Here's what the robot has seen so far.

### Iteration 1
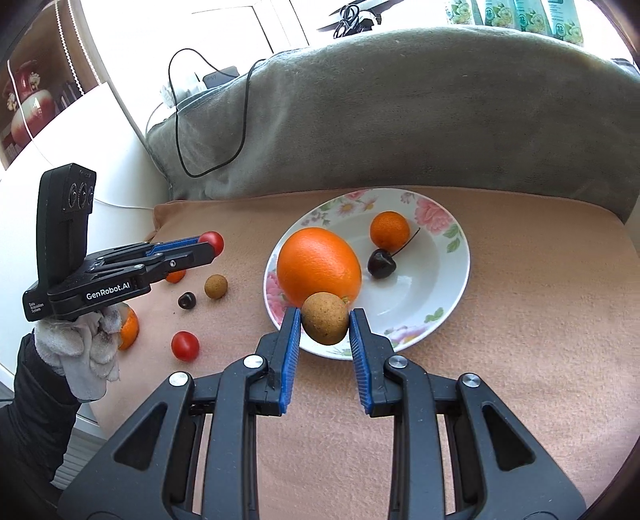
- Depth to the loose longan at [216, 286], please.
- 260 millimeters
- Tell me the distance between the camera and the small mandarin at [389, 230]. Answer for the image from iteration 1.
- 208 millimeters
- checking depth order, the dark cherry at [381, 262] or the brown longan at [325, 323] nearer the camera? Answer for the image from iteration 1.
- the brown longan

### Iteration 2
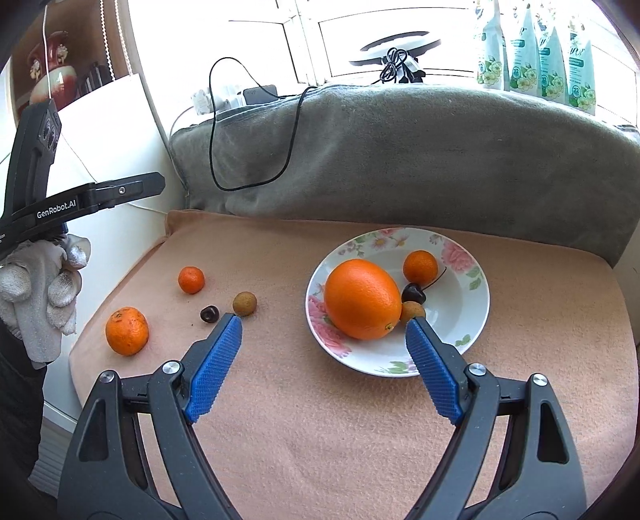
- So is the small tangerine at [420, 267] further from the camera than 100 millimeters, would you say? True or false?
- true
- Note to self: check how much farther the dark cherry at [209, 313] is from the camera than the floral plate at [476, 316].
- 93 millimeters
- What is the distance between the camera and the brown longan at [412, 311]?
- 204 millimeters

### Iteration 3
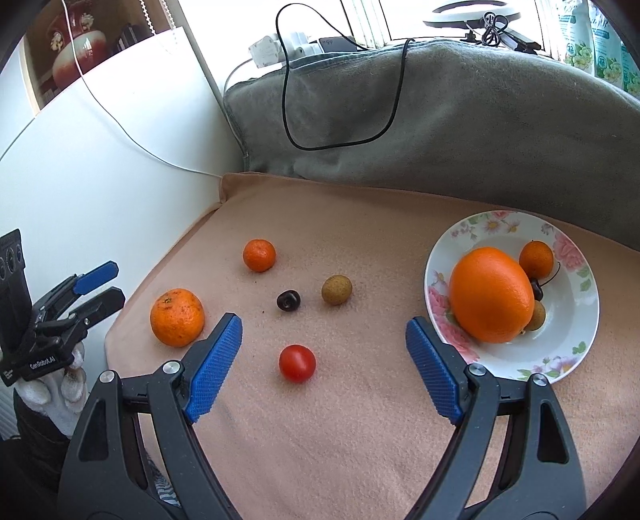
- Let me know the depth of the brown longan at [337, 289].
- 225 millimeters

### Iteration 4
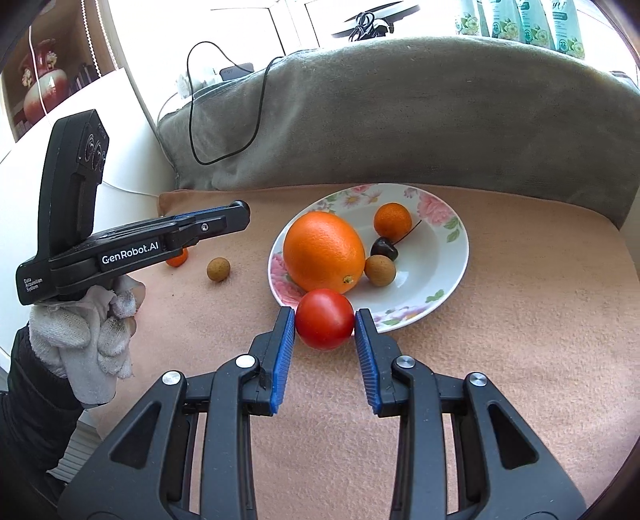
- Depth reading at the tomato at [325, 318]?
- 109 millimeters
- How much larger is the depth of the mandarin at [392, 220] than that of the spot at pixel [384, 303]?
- 32 millimeters
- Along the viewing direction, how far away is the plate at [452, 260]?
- 175 millimeters

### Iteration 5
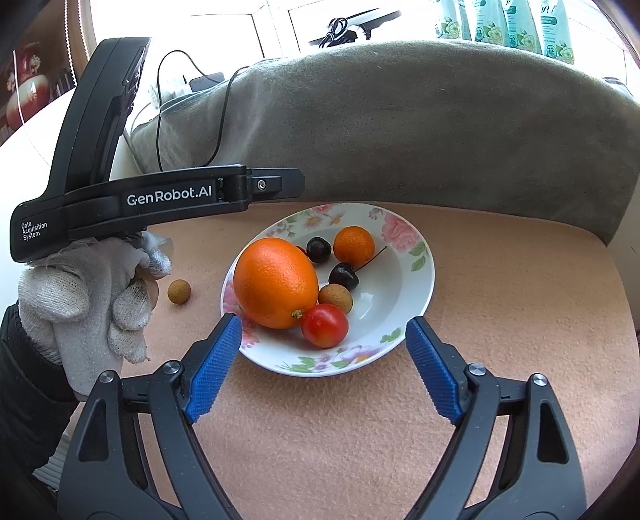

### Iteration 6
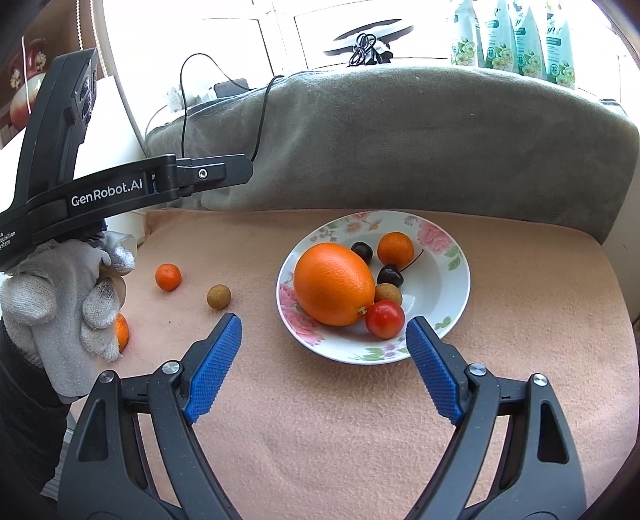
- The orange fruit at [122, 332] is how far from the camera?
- 238 millimeters
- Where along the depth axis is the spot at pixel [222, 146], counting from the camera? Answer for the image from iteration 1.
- 313 millimeters
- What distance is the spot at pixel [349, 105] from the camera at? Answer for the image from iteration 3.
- 248 millimeters
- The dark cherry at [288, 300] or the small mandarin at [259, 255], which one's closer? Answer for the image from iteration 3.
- the dark cherry
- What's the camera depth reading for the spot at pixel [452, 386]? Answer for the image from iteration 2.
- 63 millimeters
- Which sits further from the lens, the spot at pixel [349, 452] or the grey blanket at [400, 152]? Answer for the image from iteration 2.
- the grey blanket at [400, 152]
